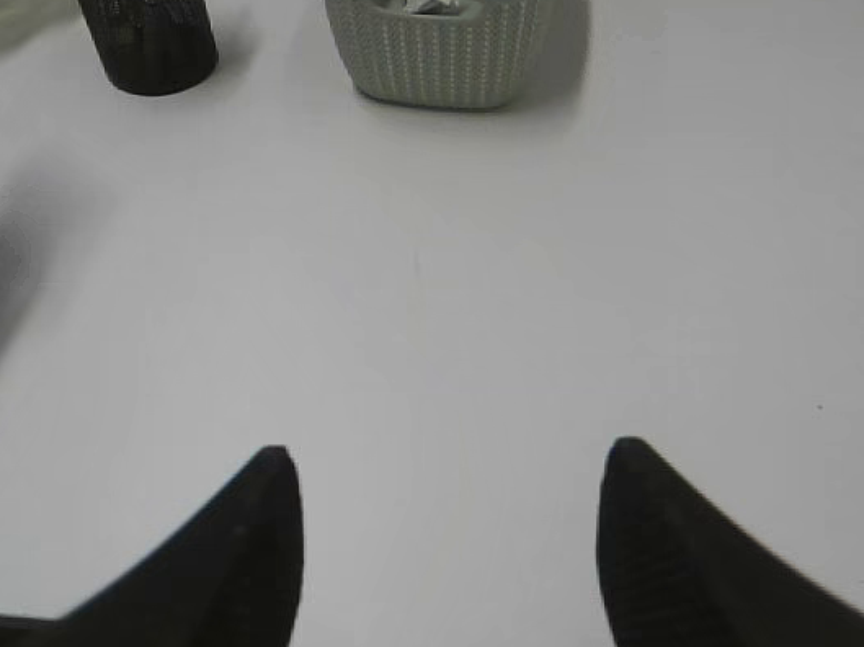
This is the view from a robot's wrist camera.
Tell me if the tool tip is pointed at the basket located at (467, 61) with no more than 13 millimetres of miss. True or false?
False
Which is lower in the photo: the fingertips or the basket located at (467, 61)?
The fingertips are lower in the photo.
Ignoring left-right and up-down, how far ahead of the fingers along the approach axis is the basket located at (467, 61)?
I'd say 42.1 centimetres.
